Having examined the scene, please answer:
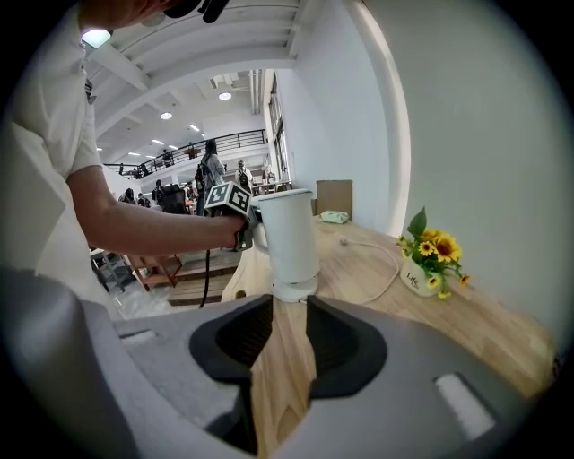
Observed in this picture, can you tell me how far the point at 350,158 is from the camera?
89.4 cm

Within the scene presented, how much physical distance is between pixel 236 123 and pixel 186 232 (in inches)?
322.09

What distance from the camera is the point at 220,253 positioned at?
191.7 cm

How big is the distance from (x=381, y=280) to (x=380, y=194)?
0.561 metres

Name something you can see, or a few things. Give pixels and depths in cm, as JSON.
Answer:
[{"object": "kettle", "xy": [290, 238], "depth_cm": 29.1}]

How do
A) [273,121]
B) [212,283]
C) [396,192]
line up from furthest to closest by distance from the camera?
[273,121] > [212,283] > [396,192]

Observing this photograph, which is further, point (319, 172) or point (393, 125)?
point (319, 172)

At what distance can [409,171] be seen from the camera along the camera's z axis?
1.903ft

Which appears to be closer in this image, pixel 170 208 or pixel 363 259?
pixel 363 259

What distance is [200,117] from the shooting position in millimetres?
5124

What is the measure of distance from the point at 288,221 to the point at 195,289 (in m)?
1.660

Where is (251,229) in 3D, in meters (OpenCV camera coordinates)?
(-0.091, 0.005, 0.334)

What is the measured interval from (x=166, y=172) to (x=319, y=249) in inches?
356.82

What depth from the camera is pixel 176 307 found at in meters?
1.169

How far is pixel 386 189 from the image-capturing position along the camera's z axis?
64.8cm

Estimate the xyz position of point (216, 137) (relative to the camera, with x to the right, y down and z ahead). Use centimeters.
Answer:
(-368.2, -469.8, 579.2)

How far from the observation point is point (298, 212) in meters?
0.285

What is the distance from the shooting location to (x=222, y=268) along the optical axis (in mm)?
1538
